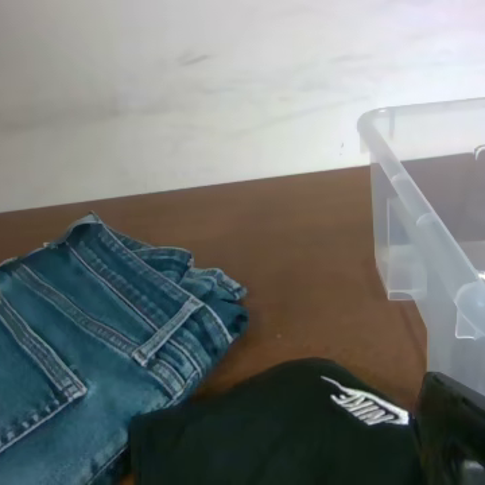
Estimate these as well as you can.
Query: To shift the view from the white logo located at (375, 411) toward the pocket denim located at (93, 329), should the camera pan left or right?
Result: left
Query: With scissors working up from the picture's bottom, which of the pocket denim located at (93, 329) or the white logo located at (375, 411) do they reach first?
Result: the white logo
Query: With x increasing toward the image's left edge, which of the pocket denim located at (93, 329) or the white logo located at (375, 411) has the larger x?
Result: the pocket denim
